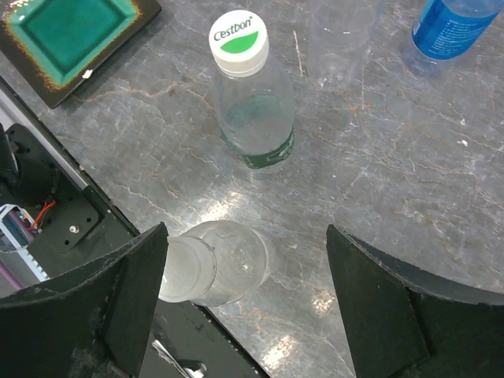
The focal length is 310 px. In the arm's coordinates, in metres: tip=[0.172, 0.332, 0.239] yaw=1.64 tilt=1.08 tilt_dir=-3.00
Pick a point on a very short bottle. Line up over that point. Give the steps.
Very short bottle: at (253, 88)
Where the gripper would land: (273, 245)
Error right in the image ≈ 0.001 m
Error up in the image ≈ 0.090 m
Image right, in the arm's axes = (cos(yaw), sin(yaw)) = (cos(1.64), sin(1.64)) = (-0.069, 0.998)
Image up, in the arm's axes = (-sin(yaw), cos(yaw)) = (-0.998, -0.069)
Move = error right · image right + error up · image up = 0.001 · (-0.069, 0.998) + 0.090 · (-0.998, -0.069) = (-0.090, -0.005) m
New position = tip + move = (0.172, 0.332) + (-0.090, -0.005) = (0.082, 0.327) m
Length of the move = √((-0.090)² + (-0.005)²) = 0.090 m
Lined up before the move (within 0.02 m)? 0.090 ≥ 0.02, so no
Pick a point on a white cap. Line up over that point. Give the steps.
White cap: at (239, 42)
Where the gripper would land: (273, 245)
Error right in the image ≈ -0.002 m
Error up in the image ≈ 0.099 m
Image right, in the arm's axes = (cos(yaw), sin(yaw)) = (cos(1.64), sin(1.64)) = (-0.069, 0.998)
Image up, in the arm's axes = (-sin(yaw), cos(yaw)) = (-0.998, -0.069)
Move = error right · image right + error up · image up = -0.002 · (-0.069, 0.998) + 0.099 · (-0.998, -0.069) = (-0.099, -0.009) m
New position = tip + move = (0.172, 0.332) + (-0.099, -0.009) = (0.073, 0.323) m
Length of the move = √((-0.099)² + (-0.009)²) = 0.099 m
Lined up before the move (within 0.02 m)? 0.099 ≥ 0.02, so no
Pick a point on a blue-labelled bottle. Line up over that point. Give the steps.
Blue-labelled bottle: at (450, 25)
Where the gripper would land: (273, 245)
Error right in the image ≈ 0.178 m
Error up in the image ≈ 0.199 m
Image right, in the arm's axes = (cos(yaw), sin(yaw)) = (cos(1.64), sin(1.64)) = (-0.069, 0.998)
Image up, in the arm's axes = (-sin(yaw), cos(yaw)) = (-0.998, -0.069)
Move = error right · image right + error up · image up = 0.178 · (-0.069, 0.998) + 0.199 · (-0.998, -0.069) = (-0.211, 0.164) m
New position = tip + move = (0.172, 0.332) + (-0.211, 0.164) = (-0.039, 0.496) m
Length of the move = √((-0.211)² + 0.164²) = 0.267 m
Lined up before the move (within 0.02 m)? 0.267 ≥ 0.02, so no
